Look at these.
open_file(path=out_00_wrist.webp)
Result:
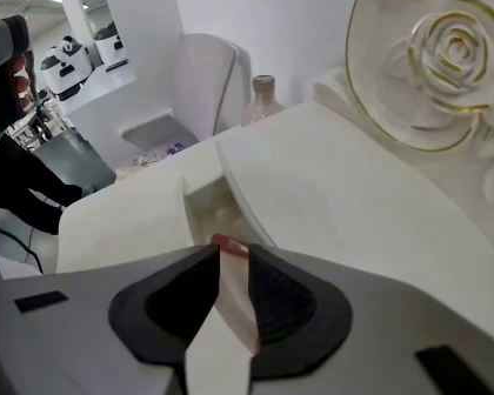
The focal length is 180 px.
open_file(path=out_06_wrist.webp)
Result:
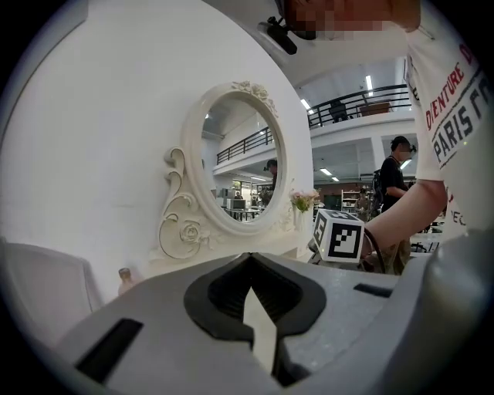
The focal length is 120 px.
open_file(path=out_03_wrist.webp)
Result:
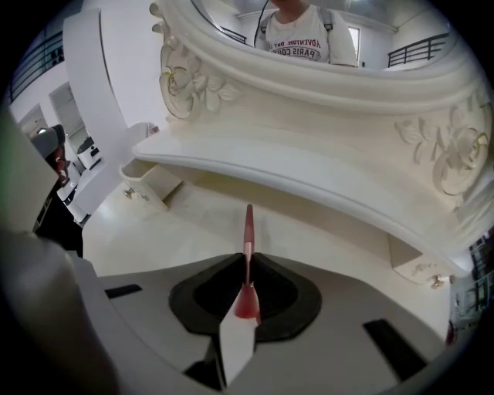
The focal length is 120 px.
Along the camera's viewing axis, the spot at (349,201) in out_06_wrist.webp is 4913mm out.
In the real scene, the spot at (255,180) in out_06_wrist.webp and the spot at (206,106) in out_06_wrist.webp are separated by 357mm, point to point.
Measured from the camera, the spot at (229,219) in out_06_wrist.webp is 383mm away.
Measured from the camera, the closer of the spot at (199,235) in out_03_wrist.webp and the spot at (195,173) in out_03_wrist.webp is the spot at (199,235) in out_03_wrist.webp.
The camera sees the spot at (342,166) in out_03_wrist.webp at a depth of 105mm.
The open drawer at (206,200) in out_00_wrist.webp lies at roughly 177mm from the camera.
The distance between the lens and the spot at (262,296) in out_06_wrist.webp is 86mm.
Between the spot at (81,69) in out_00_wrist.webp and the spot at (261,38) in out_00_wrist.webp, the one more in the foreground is the spot at (261,38) in out_00_wrist.webp.
